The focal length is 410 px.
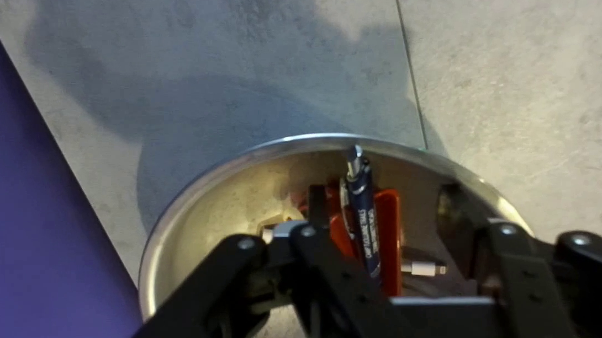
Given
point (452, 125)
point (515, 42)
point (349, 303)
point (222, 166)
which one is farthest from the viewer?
point (452, 125)

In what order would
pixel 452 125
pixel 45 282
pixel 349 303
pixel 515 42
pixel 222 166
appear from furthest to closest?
1. pixel 45 282
2. pixel 452 125
3. pixel 515 42
4. pixel 222 166
5. pixel 349 303

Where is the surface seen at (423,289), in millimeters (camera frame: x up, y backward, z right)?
(-78, -260, 79)

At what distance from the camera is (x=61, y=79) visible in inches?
9.55

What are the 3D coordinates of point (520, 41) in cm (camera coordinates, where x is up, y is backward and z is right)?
(6.5, -20.4, 11.2)

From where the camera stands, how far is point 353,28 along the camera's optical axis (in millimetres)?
212

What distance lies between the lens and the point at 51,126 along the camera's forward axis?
10.02 inches

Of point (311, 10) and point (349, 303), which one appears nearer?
point (349, 303)

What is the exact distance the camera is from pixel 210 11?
0.218 m

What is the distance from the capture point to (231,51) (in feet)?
0.738

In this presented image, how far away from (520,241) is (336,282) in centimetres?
6.1

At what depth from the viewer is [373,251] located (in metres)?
0.202

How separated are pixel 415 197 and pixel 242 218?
0.342 feet

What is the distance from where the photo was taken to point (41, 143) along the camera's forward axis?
0.848 ft

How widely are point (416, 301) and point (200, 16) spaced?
18.7 cm

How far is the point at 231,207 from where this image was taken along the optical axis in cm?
23.7

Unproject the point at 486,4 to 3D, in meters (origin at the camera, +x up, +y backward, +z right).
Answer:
(0.082, -0.200, 0.092)

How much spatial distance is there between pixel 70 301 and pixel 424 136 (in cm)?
24.3

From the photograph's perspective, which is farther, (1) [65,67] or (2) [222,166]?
(1) [65,67]

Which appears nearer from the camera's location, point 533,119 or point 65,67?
point 533,119

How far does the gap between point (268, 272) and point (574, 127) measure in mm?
195

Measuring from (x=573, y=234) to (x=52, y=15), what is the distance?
0.878ft

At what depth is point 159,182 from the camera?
0.263 metres
